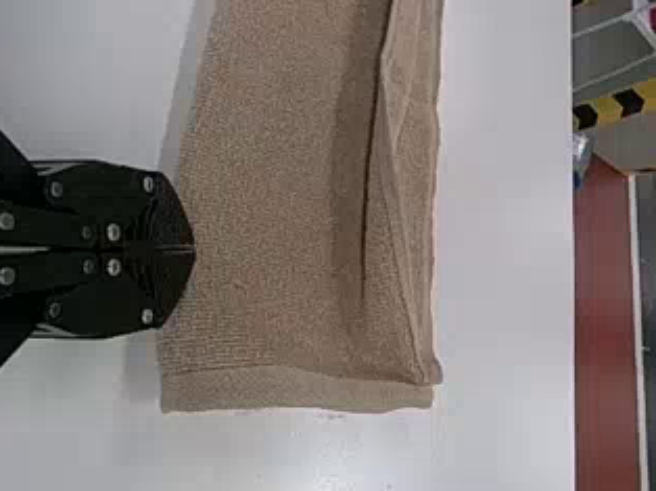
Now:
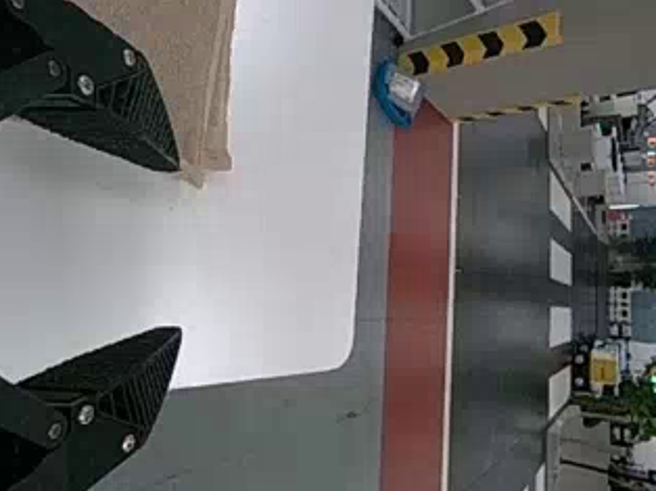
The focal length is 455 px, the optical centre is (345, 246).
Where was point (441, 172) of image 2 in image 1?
[618, 234]
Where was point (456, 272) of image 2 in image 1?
[644, 352]
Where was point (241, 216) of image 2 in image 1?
[427, 401]
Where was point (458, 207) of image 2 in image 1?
[642, 273]
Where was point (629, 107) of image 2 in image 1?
out of view
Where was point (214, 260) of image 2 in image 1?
[393, 474]
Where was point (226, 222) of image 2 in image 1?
[409, 415]
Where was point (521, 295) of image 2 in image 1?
out of view
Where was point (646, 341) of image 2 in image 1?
out of view
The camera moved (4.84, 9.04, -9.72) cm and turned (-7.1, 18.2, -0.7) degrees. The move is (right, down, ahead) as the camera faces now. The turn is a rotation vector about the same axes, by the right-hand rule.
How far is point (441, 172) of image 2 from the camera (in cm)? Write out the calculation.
In image 1: (618, 234)
Lens distortion: small
Corrected for the turn = (618, 234) rotated by (7.1, -18.2, 0.7) degrees = (450, 184)
Parallax in y = 184 − 172 = 12 px
Pixels from centre = 184 − 246 = -62 px
Depth = (focal length × move down − pixels from centre × move ahead) / parallax = (455 × 9.04 − (-62) × (-9.72)) / 12 = (4113.2 − 602.64) / 12 = 3510.56 / 12 = 292.5 cm
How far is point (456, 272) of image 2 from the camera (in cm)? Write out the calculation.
In image 1: (644, 352)
Lens distortion: small
Corrected for the turn = (644, 352) rotated by (7.1, -18.2, 0.7) degrees = (464, 286)
Parallax in y = 286 − 272 = 14 px
Pixels from centre = 286 − 246 = 40 px
Depth = (focal length × move down − pixels from centre × move ahead) / parallax = (455 × 9.04 − 40 × (-9.72)) / 14 = (4113.2 − (-388.8)) / 14 = 4502 / 14 = 321.6 cm
